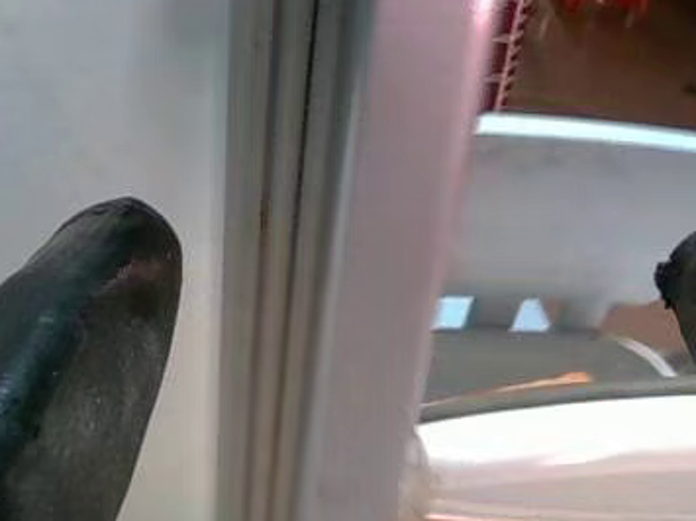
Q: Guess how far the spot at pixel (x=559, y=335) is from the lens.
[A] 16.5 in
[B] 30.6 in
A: B
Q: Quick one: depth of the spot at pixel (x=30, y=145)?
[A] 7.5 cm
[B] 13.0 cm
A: B
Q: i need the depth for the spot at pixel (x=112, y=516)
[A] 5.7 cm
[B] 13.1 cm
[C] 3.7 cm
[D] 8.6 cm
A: D
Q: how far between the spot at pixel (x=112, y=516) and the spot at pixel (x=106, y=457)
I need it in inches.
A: 0.4 in
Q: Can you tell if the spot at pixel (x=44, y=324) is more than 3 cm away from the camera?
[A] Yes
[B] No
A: A
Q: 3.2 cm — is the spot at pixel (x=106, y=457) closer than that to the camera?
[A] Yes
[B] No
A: B
